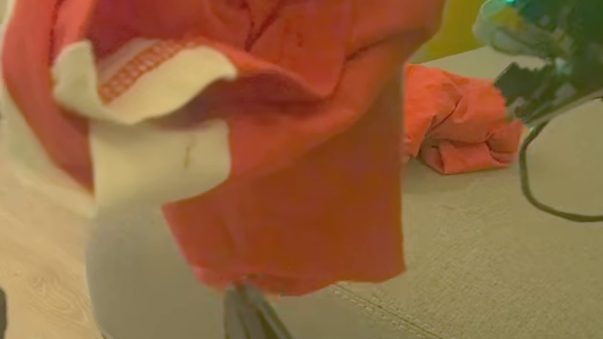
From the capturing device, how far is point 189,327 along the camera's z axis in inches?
21.24

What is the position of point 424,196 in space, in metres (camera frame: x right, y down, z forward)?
(0.101, 0.025, 0.532)

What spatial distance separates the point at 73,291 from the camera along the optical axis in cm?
92.1

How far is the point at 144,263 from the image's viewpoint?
572 mm

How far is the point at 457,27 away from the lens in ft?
4.575

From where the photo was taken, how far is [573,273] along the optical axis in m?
0.458

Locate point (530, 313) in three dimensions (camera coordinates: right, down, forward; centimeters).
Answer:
(14.9, 9.8, 42.2)

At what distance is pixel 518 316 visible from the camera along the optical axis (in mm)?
418

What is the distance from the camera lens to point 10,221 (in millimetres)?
1118

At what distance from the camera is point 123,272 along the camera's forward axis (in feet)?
1.971

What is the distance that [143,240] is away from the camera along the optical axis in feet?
1.856

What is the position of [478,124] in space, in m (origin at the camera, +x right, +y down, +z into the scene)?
(0.147, -0.037, 0.558)
